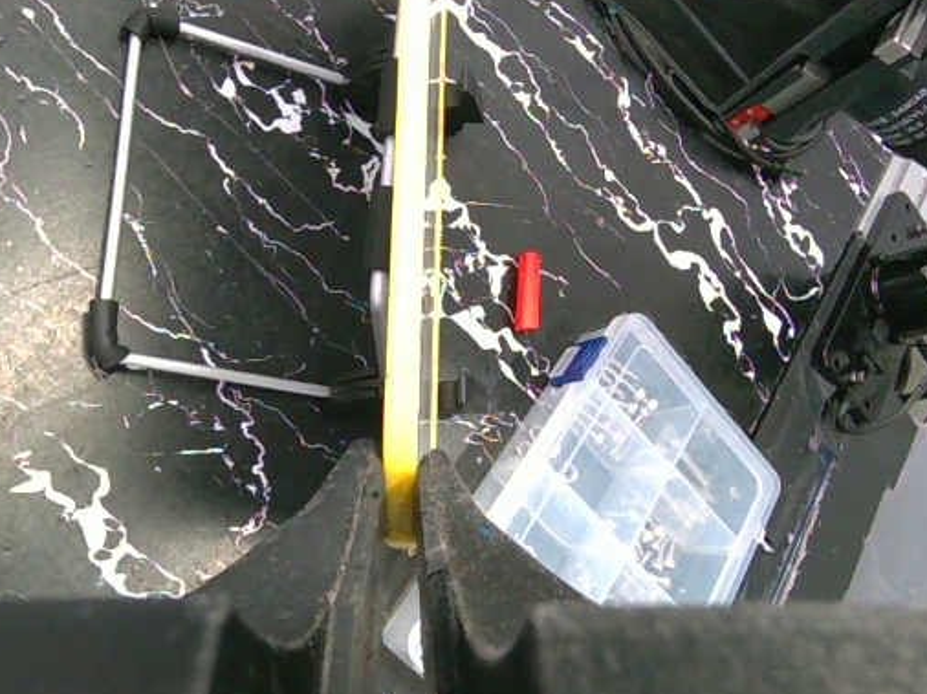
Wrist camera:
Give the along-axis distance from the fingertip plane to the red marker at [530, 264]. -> 218 mm
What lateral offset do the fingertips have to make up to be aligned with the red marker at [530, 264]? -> 64 mm right
